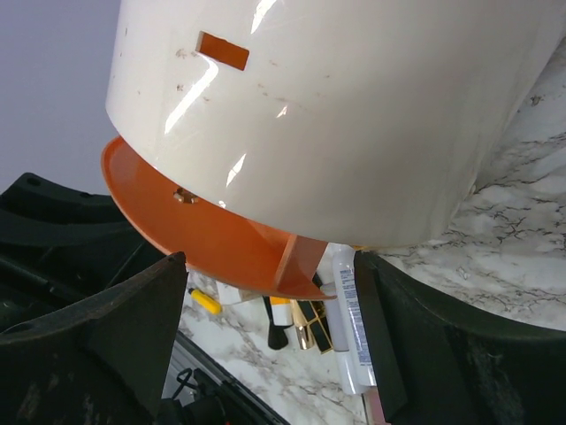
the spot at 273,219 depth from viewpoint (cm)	14.0
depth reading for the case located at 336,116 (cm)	12.4
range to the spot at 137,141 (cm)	15.7
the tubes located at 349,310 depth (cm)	34.0
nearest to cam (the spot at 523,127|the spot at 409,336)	spot at 409,336
